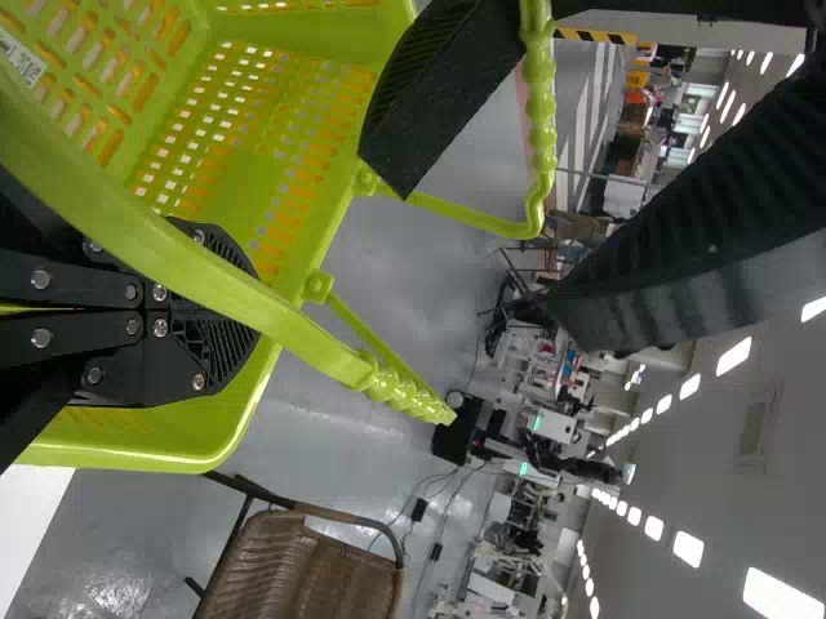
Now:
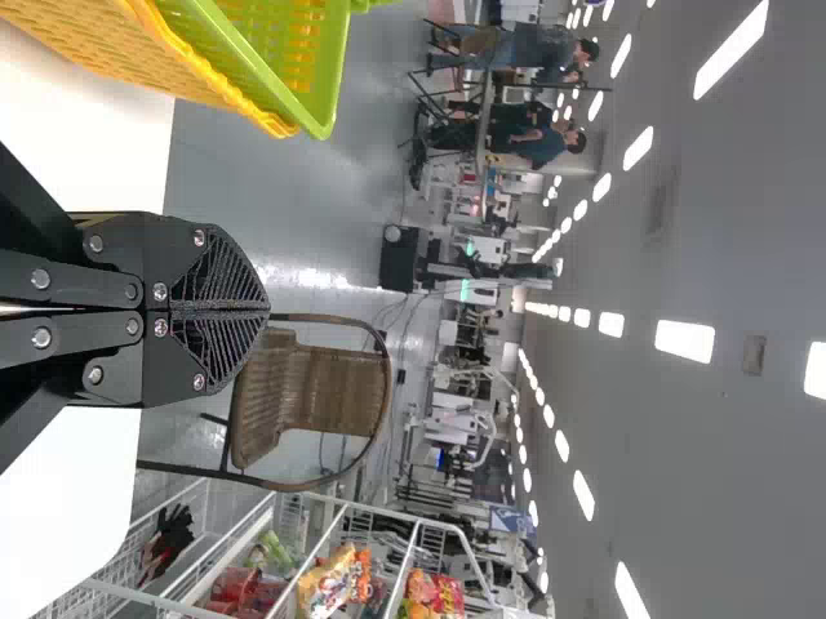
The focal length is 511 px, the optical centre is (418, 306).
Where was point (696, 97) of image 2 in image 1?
[803, 320]
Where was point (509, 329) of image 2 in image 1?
[569, 515]
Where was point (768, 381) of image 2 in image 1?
out of view
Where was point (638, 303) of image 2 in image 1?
[724, 536]
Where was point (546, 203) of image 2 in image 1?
[628, 387]
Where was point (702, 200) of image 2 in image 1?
[810, 433]
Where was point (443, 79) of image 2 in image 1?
[535, 257]
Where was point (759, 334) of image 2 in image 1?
out of view
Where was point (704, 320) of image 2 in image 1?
[807, 588]
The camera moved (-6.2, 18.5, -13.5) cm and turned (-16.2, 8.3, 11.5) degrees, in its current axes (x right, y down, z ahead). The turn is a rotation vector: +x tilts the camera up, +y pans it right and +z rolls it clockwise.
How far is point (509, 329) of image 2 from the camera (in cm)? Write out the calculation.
Same point in image 1: (569, 515)
Lens distortion: small
With the camera's turn undone = (569, 515) rotated by (16.2, -8.3, -11.5) degrees = (506, 333)
Disparity in y = 333 - 329 = 4 px, too small to triangulate
Depth ≈ 919.2 cm
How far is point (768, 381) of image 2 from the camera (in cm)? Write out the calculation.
Same point in image 1: out of view, so can't triangulate
Depth ≈ 297.2 cm
